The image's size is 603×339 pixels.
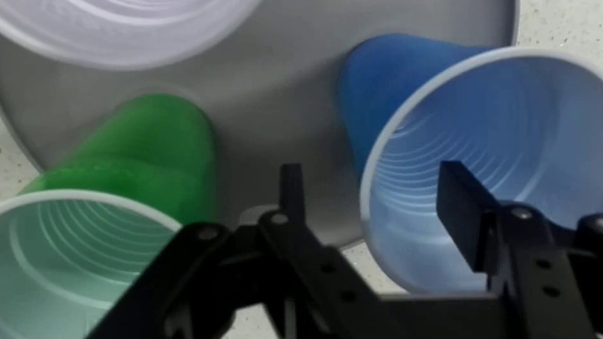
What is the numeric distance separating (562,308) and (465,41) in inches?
7.60

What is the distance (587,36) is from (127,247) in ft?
0.885

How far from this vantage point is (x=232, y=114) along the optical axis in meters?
0.259

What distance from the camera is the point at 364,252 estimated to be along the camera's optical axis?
319 mm

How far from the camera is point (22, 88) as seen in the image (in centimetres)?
23.5

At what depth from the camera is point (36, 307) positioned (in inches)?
7.41

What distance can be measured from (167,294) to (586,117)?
0.149 meters

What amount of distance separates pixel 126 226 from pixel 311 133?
0.112m

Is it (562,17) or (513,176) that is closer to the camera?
(513,176)

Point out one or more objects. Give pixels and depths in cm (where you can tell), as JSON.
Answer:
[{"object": "blue cup", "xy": [399, 76]}, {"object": "green cup", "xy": [155, 146], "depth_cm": 18.8}]

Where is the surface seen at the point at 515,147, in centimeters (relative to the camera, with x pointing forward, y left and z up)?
(20.1, -9.0, 1.0)

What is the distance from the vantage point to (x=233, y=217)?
0.958ft

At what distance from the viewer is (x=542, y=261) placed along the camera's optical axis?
98 millimetres

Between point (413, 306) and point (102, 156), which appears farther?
point (102, 156)

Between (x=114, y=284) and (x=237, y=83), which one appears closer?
(x=114, y=284)

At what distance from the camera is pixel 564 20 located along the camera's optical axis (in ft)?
0.832

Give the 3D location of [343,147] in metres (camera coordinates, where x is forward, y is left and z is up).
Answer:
(0.275, -0.024, 0.013)

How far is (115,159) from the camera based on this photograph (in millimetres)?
166
